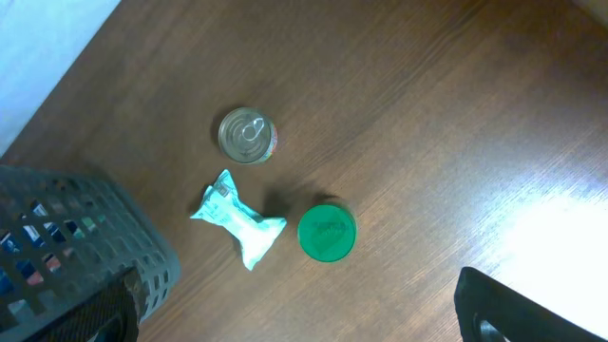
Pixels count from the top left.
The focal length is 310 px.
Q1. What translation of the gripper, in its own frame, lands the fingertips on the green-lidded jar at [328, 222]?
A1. 29 mm to the right; 126 mm down; 218 mm forward.

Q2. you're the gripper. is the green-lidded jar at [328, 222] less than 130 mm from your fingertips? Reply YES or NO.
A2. NO.

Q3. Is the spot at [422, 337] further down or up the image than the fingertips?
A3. Down.

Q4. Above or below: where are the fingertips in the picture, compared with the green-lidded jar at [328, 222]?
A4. Below.

